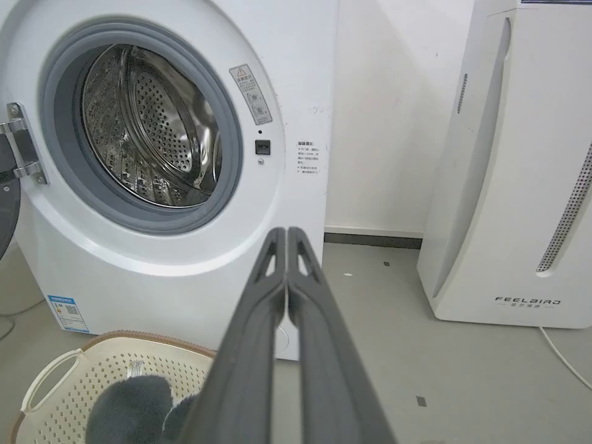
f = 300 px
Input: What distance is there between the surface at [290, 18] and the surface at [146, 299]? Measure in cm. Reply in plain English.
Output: Looks like 55.7 cm.
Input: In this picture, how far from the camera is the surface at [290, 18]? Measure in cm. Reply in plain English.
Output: Maybe 35.1 cm.
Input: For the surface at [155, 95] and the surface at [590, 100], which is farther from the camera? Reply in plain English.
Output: the surface at [155, 95]
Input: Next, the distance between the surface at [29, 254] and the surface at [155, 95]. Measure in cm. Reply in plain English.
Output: Roughly 48.2 cm in a straight line.
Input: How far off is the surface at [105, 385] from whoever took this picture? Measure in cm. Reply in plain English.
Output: The depth is 55.2 cm.
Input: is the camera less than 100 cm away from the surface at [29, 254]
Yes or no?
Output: Yes.
